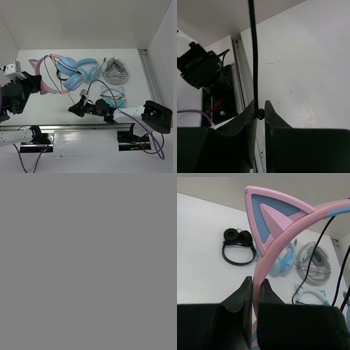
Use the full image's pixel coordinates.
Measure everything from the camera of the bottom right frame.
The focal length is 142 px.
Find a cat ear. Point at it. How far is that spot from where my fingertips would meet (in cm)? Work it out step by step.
Where the fingertips would meet: at (257, 280), depth ~ 14.9 cm
Cat ear: at (270, 216), depth ~ 10.4 cm
Forward = object depth - fingertip depth = 10.4 - 14.9 = -4.5 cm
Right of the fingertips ~ 1.1 cm
Down from the fingertips ~ -5.2 cm
Total distance = sqrt(forward**2 + right**2 + down**2) = sqrt((-4.5)**2 + 1.1**2 + (-5.2)**2) = 7.0 cm
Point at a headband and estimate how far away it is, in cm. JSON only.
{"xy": [272, 251], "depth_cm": 11.1}
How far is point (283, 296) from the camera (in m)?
0.627
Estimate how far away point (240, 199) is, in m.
0.720
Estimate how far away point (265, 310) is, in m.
0.034
